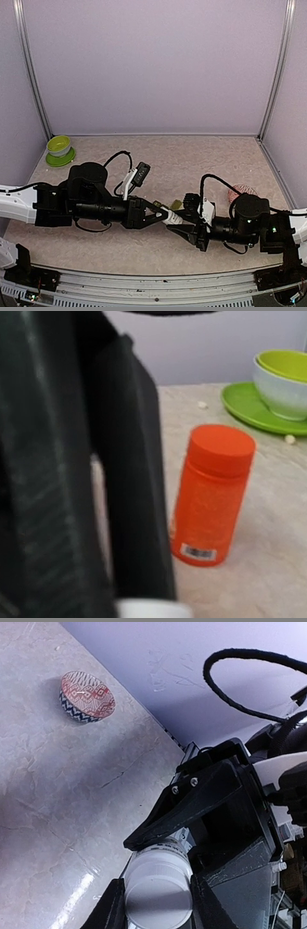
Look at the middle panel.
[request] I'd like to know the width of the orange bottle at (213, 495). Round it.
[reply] about 5 centimetres
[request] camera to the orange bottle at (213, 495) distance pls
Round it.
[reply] about 41 centimetres
